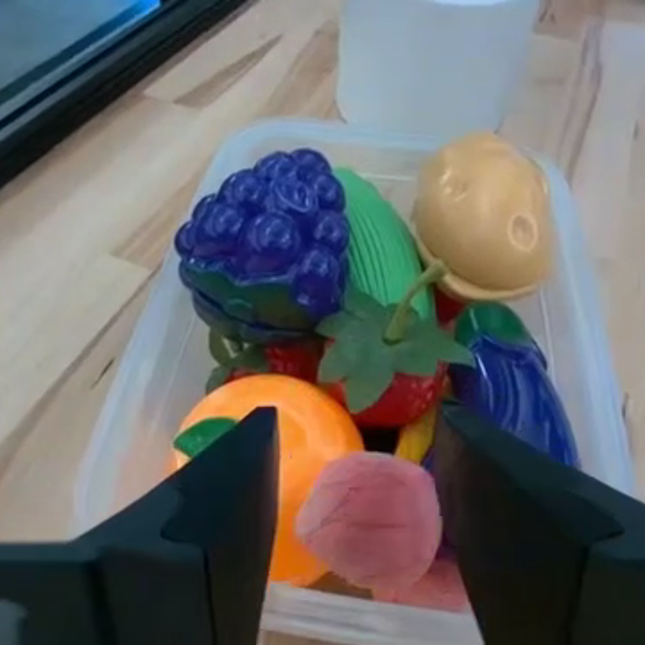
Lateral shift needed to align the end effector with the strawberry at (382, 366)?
Roughly 1.0 centimetres right for the strawberry at (382, 366).
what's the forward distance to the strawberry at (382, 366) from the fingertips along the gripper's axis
Approx. 3.4 centimetres.
